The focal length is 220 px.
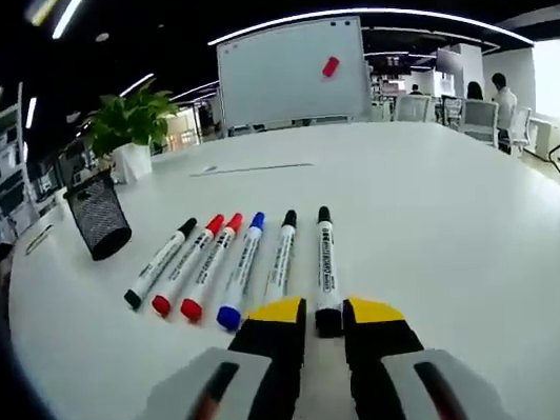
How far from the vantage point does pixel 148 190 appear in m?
0.480

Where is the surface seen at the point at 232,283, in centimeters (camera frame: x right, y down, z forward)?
(-3.4, 5.1, 14.6)

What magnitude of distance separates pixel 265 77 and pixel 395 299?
1.320 meters

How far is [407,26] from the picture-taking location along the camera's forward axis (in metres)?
3.026

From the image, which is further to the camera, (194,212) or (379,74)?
(379,74)

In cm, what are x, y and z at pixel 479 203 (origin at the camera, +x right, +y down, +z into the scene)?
(21.8, -0.4, 17.1)

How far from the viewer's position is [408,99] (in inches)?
72.43

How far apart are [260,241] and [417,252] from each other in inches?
5.44

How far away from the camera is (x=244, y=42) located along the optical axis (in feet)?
3.489

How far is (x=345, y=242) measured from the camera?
0.180 m

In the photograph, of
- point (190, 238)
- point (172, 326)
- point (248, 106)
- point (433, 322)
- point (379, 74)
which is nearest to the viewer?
point (433, 322)

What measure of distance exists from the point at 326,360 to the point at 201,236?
159 mm

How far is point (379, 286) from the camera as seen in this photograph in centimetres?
12.9

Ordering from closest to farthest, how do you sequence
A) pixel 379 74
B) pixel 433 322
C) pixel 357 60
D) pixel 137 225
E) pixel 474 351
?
1. pixel 474 351
2. pixel 433 322
3. pixel 137 225
4. pixel 357 60
5. pixel 379 74

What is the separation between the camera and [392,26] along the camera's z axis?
3177 mm

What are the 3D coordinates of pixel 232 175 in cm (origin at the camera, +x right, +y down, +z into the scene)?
(-9.6, -6.7, 43.0)

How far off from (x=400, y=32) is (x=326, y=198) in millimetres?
6018

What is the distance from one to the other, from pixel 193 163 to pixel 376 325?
672mm

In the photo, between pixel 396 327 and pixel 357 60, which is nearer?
pixel 396 327

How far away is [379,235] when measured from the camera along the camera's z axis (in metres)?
0.177

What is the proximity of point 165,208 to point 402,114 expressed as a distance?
7.951 ft

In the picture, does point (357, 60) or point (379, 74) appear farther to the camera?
point (379, 74)

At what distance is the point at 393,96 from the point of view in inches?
100.62
